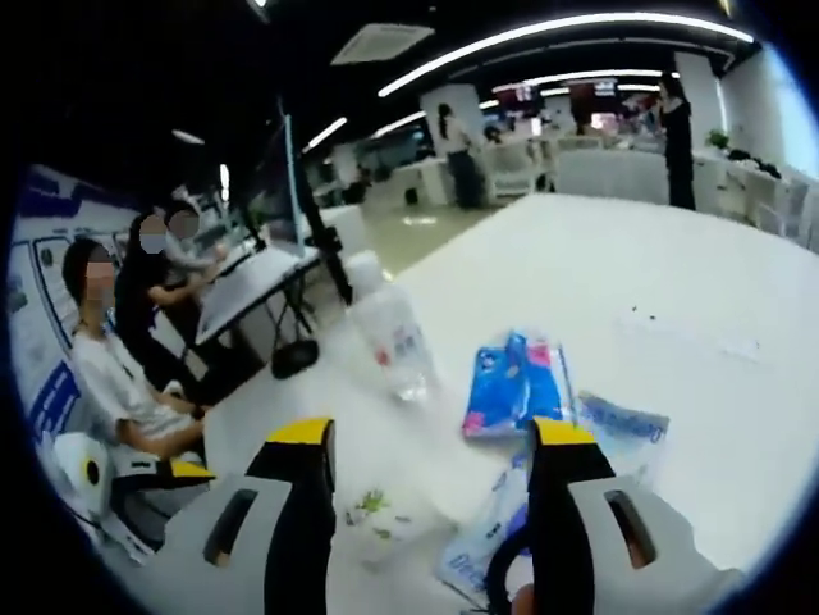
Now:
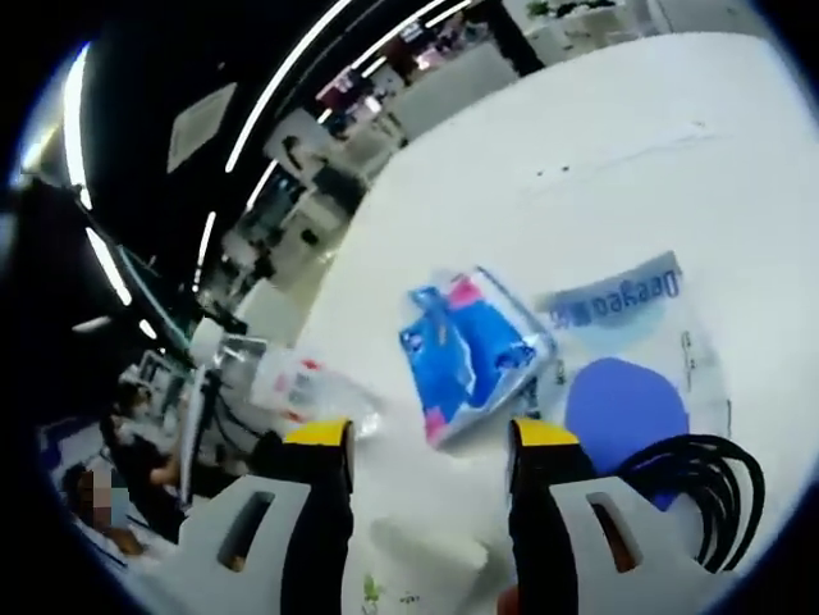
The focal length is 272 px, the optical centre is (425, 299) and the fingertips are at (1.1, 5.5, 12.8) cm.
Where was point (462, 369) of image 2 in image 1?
[519, 403]
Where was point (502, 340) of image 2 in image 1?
[549, 401]
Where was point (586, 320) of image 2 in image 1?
[600, 422]
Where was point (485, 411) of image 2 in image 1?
[520, 435]
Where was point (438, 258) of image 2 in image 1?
[526, 313]
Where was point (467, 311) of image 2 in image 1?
[537, 369]
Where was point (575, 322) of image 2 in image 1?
[593, 418]
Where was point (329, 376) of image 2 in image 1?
[423, 349]
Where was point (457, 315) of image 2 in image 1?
[530, 367]
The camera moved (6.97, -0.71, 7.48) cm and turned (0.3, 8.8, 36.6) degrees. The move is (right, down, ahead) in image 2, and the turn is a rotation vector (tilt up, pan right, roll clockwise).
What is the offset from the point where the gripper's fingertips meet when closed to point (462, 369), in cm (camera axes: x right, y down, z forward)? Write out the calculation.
Match in image 1: (519, 403)
Lens distortion: too large to triangulate
Depth by eye ≈ 16.6 cm
Right of the camera = (x − centre x) × depth ÷ focal length = (462 − 425) × 16.6 ÷ 272 = 2.3 cm
Down from the camera = (y − centre y) × depth ÷ focal length = (369 − 299) × 16.6 ÷ 272 = 4.3 cm
Offset = (right, down, depth) − fingertips = (2.3, 4.3, 16.6) − (1.1, 5.5, 12.8) = (1.2, -1.2, 3.8) cm
Between the fingers? no
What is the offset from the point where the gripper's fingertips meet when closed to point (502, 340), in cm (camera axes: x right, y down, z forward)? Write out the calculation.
Match in image 1: (549, 401)
Lens distortion: too large to triangulate
Depth by eye ≈ 17.4 cm
Right of the camera ≈ 5.1 cm
Down from the camera ≈ 2.7 cm
Offset = (right, down, depth) − fingertips = (5.1, 2.7, 17.4) − (1.1, 5.5, 12.8) = (4.0, -2.8, 4.6) cm
Between the fingers? no
